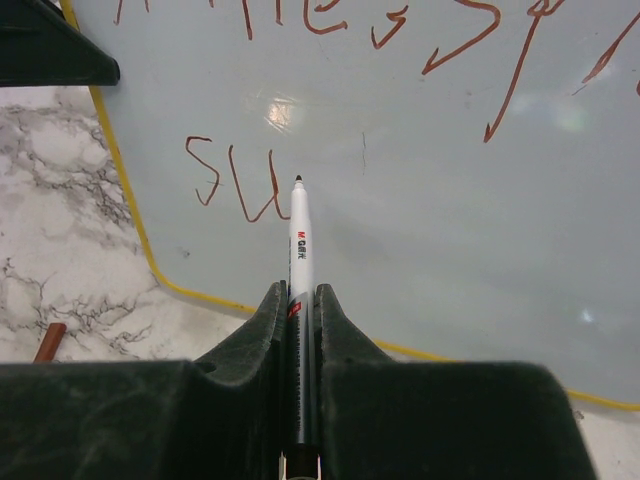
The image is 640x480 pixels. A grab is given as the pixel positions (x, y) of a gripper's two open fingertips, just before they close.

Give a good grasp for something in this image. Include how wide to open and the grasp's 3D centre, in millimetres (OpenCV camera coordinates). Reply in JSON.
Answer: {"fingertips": [[39, 338], [72, 344]], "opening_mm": 32, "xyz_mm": [-219, 80, 316]}

